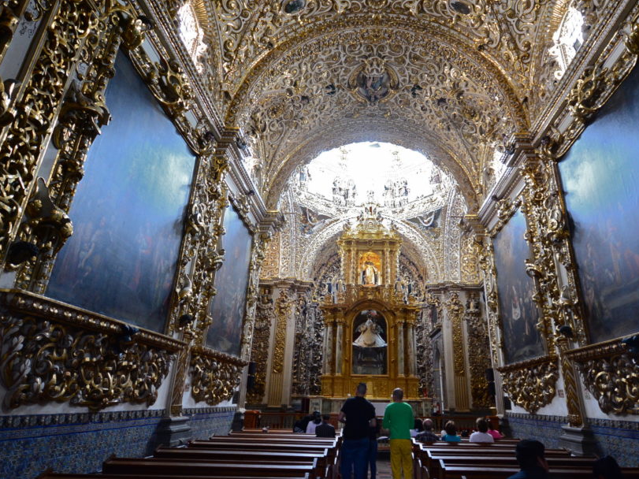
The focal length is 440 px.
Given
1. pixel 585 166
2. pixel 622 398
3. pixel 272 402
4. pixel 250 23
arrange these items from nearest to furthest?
1. pixel 622 398
2. pixel 585 166
3. pixel 250 23
4. pixel 272 402

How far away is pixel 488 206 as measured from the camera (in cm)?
1085

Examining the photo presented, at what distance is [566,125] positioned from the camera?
7.25 metres

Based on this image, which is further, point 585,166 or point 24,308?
point 585,166

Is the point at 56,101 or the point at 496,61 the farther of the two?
the point at 496,61

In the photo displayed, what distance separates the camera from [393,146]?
74.2 ft

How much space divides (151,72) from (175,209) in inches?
82.1

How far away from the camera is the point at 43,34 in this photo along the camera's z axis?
4.06 meters

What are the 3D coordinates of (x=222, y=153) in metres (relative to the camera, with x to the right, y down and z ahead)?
(-1.88, -1.73, 8.87)

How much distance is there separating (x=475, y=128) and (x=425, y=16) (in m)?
3.22

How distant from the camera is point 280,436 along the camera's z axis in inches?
336

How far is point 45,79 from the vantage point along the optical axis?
4.08 m

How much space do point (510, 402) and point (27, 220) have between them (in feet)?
32.3

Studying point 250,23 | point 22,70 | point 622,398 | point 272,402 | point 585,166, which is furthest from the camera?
point 272,402

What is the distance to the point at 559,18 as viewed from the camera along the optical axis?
7429mm

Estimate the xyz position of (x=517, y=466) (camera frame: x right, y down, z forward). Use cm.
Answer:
(220, 249, 475)

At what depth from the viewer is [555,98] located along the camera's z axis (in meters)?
7.27

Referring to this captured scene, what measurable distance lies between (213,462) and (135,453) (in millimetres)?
1891

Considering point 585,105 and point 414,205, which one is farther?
point 414,205

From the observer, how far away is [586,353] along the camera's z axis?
240 inches

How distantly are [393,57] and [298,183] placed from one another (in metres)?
9.95

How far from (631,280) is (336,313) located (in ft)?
48.8

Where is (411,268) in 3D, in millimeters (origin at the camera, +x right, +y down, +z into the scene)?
(4709, 1415, 21771)
